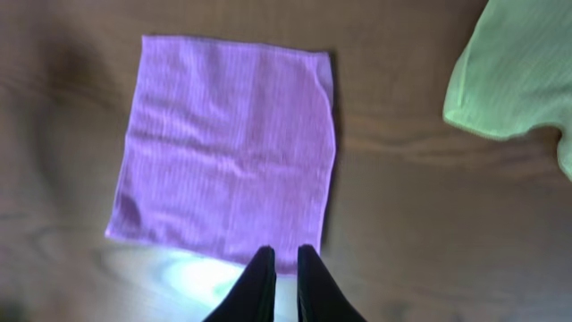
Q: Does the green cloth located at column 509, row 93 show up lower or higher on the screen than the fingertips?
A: Higher.
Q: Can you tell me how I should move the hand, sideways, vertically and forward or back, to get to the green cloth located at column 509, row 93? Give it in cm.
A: 25.1 cm right / 0.5 cm up / 25.2 cm forward.
